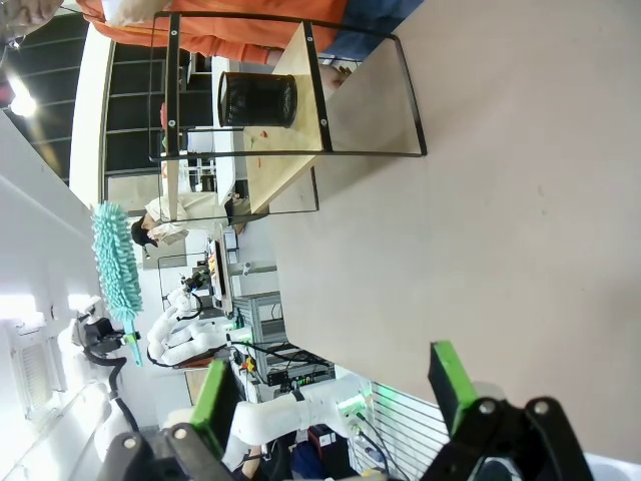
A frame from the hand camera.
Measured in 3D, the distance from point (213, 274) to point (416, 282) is 2140 millimeters.
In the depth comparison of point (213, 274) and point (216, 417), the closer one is point (216, 417).
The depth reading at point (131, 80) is 4972 millimeters.
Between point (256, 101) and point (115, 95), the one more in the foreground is point (256, 101).
